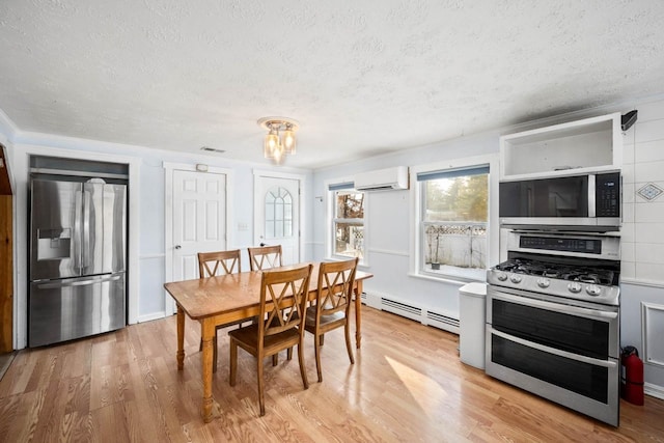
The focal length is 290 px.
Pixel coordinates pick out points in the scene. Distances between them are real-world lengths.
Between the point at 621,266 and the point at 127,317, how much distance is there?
5055 millimetres

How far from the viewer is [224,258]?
3111 mm

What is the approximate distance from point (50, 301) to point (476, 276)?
14.8 feet

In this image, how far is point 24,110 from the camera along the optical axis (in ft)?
7.88

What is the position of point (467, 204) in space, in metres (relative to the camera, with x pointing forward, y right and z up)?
(3.32, 1.56, 0.19)

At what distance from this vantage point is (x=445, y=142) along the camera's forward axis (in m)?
3.40

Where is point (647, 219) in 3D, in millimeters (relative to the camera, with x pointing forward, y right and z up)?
(2166, 2368, 16)

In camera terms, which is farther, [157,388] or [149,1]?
[157,388]

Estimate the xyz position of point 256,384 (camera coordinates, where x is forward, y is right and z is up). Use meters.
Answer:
(2.35, -0.61, -1.32)

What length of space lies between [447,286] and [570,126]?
6.38 ft

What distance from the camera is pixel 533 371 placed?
216cm

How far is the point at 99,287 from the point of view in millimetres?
3193

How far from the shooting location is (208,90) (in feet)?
6.70

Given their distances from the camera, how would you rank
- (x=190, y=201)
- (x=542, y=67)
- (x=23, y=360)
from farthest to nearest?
1. (x=190, y=201)
2. (x=23, y=360)
3. (x=542, y=67)

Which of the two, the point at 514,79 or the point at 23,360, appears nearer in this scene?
the point at 514,79

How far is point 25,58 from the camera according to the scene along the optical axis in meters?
1.61

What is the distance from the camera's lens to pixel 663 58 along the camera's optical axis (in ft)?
5.41

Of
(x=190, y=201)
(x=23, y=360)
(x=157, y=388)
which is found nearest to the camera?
(x=157, y=388)

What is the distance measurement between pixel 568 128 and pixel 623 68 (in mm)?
567

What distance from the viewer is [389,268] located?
13.3 ft

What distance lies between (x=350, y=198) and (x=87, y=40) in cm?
376

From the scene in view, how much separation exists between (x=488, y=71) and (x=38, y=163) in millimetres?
4701

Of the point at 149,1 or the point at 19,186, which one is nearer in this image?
the point at 149,1
